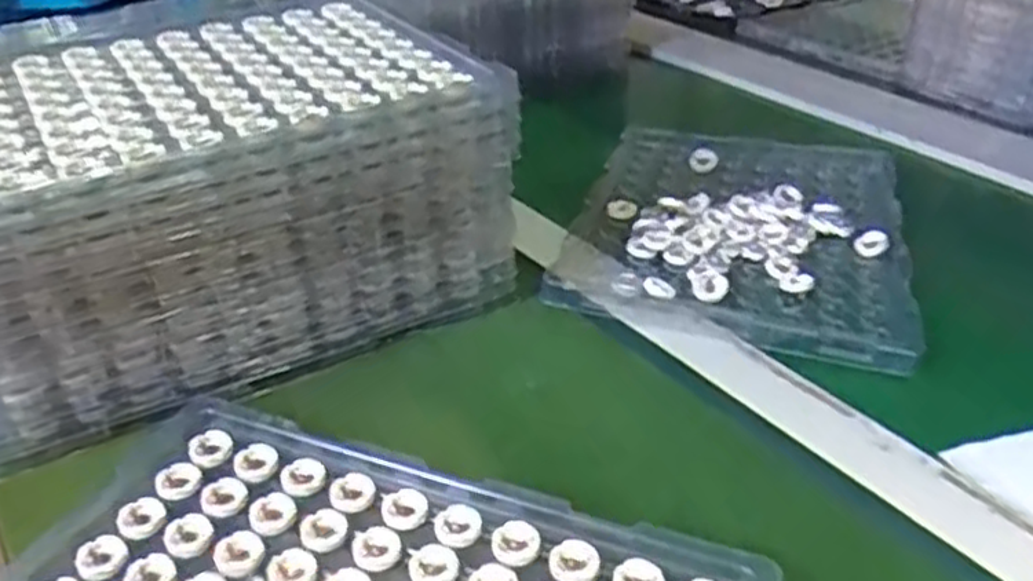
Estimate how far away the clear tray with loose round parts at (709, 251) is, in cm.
75.9
